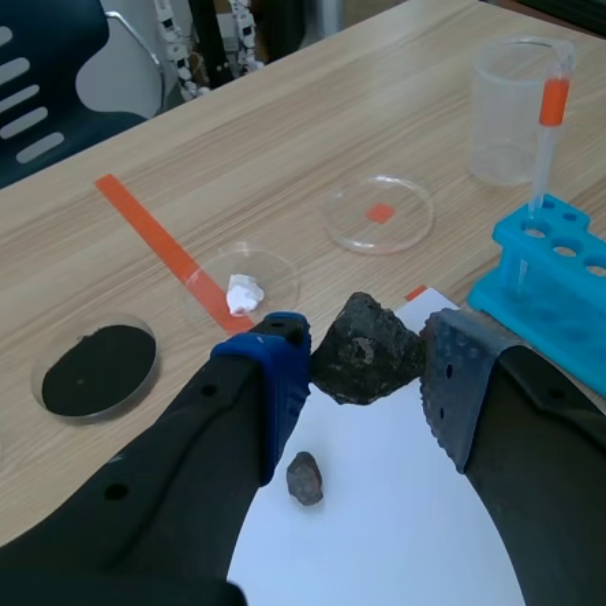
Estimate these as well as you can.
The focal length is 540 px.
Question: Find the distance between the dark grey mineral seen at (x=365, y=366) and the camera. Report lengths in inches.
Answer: About 5.5 inches from the camera.

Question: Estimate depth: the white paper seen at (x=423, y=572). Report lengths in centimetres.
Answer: Approximately 27.4 centimetres.

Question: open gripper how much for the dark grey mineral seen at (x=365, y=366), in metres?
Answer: Maybe 0.025 metres.

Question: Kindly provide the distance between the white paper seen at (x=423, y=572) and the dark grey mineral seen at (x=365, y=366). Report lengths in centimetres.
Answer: Somewhere around 18.0 centimetres.

